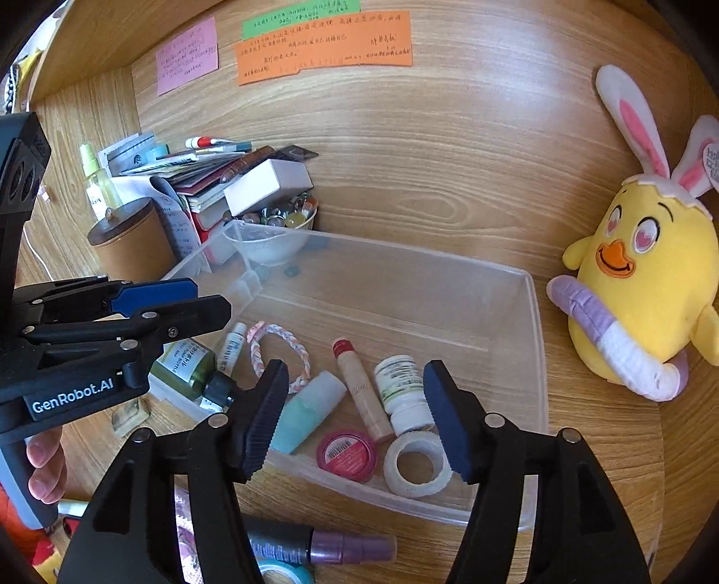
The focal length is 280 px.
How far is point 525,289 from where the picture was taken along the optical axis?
162 millimetres

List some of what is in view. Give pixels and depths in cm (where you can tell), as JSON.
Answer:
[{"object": "green spray bottle", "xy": [188, 364], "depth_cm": 14.9}, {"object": "clear plastic bin", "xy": [537, 359]}, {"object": "white pill bottle", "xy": [401, 388], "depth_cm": 16.1}, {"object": "yellow chick plush", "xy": [647, 287]}, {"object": "pink round tin", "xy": [346, 454], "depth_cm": 14.9}, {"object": "braided bracelet", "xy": [279, 346]}]

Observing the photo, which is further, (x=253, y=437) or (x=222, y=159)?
(x=222, y=159)

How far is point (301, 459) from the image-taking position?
15.6 cm

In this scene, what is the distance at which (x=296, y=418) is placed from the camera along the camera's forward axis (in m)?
0.163

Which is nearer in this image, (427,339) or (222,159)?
(427,339)

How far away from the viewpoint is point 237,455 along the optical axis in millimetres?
63

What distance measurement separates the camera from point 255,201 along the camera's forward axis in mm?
262

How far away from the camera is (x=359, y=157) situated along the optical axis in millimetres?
273

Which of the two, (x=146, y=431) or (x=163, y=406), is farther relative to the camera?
(x=163, y=406)

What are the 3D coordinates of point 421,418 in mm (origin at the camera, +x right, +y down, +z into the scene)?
(39, 70, 148)

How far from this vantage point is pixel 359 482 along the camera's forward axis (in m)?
0.138

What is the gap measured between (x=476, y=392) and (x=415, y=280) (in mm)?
98

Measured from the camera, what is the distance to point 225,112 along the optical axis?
10.93 inches

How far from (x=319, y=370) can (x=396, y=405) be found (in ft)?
0.245

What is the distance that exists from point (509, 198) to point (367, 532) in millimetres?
308

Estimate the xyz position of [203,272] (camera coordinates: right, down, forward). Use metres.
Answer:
(-0.130, -0.023, 0.215)

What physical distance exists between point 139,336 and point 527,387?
0.596 ft
